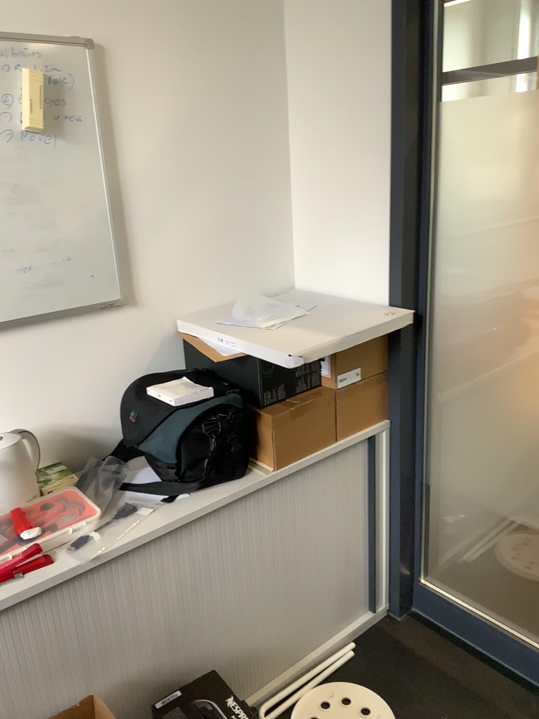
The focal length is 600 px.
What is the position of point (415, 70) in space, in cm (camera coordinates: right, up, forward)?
(41, 78, 166)

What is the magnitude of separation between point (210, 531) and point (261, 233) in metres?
1.01

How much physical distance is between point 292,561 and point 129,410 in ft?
2.33

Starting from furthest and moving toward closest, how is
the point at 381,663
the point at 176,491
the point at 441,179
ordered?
the point at 381,663, the point at 441,179, the point at 176,491

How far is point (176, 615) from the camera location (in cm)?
159

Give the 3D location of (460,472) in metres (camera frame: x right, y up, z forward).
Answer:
(0.83, -0.52, 2.57)

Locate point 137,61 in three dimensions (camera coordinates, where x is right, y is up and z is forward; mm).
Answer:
(-361, 800, 1649)

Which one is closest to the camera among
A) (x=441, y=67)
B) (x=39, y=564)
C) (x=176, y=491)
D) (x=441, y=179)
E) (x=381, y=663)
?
(x=39, y=564)

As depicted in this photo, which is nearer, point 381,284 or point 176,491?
point 176,491

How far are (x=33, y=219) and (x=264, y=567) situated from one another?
1173 mm

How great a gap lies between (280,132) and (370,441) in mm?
1085

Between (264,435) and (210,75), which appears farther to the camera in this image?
(210,75)

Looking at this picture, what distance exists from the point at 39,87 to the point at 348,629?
6.32 ft

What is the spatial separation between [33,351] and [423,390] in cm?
121

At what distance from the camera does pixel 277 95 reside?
199 cm

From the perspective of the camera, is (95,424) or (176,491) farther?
(95,424)

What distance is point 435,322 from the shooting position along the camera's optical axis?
200 cm

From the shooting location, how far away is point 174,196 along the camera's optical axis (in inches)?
71.5

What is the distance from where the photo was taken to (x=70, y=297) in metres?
1.65

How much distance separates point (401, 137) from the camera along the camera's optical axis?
1.70m

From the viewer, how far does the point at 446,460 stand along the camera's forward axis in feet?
8.22

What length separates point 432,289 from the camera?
6.17 ft

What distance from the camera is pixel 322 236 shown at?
6.68 feet
